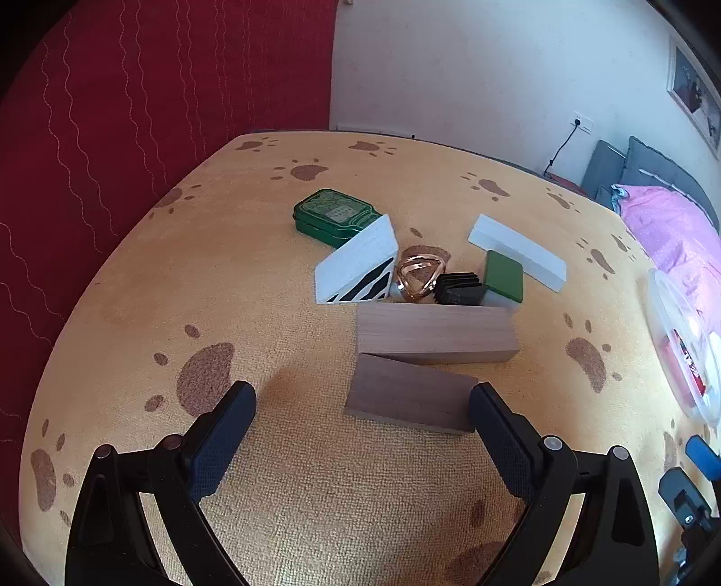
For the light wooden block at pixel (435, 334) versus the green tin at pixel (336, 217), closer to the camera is the light wooden block.
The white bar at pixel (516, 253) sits 19.3 centimeters from the camera.
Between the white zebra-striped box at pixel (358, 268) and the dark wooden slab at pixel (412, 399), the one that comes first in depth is the dark wooden slab.
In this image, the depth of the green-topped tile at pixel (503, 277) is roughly 16.3 centimeters.
